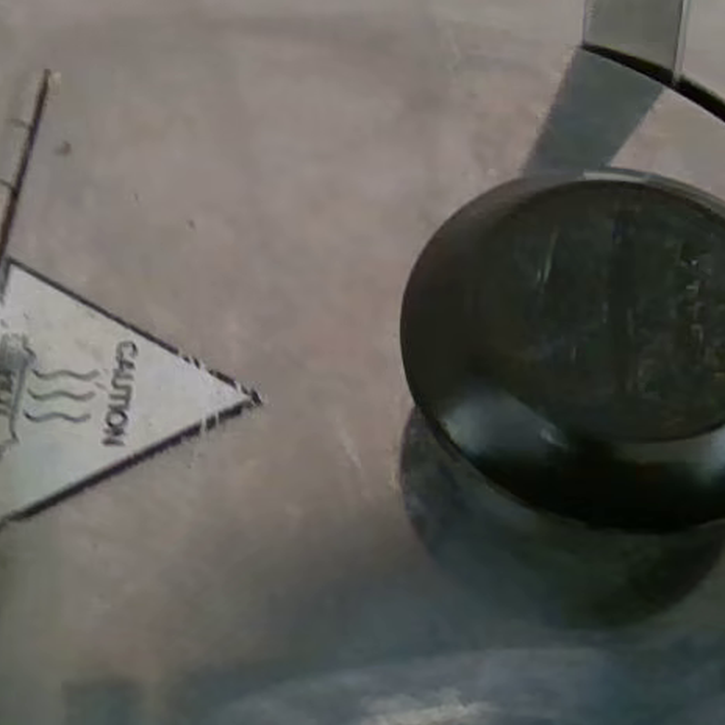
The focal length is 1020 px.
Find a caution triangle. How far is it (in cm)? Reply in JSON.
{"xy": [74, 407], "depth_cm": 13.3}
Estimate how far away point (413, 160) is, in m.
0.153
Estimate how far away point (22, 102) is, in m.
0.167
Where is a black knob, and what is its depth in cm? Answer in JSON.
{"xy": [616, 338], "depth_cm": 10.4}
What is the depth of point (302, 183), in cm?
15.1
